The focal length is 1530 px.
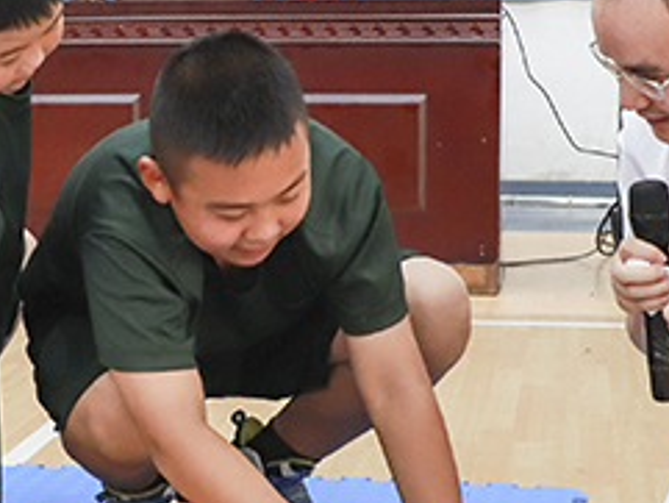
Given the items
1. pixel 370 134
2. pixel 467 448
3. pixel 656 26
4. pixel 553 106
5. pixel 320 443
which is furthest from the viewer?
pixel 553 106

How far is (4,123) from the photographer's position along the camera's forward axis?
5.50 feet

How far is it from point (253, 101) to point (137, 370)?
11.6 inches

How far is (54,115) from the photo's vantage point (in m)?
3.97

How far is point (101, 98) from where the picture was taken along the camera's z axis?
3952 millimetres

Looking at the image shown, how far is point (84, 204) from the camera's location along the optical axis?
1.67 metres

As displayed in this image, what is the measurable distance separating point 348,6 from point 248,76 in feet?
8.04

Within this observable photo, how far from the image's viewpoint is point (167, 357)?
1512mm

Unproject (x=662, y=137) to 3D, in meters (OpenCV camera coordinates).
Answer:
(0.32, -0.11, 1.54)

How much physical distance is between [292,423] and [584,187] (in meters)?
3.73

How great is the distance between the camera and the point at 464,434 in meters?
2.54

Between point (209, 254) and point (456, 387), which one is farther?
point (456, 387)

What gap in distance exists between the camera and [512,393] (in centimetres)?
283

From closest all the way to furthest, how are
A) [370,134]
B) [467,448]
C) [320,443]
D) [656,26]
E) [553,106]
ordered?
[656,26]
[320,443]
[467,448]
[370,134]
[553,106]

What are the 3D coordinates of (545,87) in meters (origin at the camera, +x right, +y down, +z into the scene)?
(0.74, -0.57, 5.48)

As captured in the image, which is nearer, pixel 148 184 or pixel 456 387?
pixel 148 184

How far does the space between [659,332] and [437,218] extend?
2.35m

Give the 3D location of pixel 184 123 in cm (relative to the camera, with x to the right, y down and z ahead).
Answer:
(-14, -12, 145)

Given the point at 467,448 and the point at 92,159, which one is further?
the point at 467,448

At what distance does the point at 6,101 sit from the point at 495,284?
2.38 m

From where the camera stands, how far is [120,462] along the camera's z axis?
1793 millimetres

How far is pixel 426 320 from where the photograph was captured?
1.86 metres

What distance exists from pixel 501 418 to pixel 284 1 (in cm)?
160
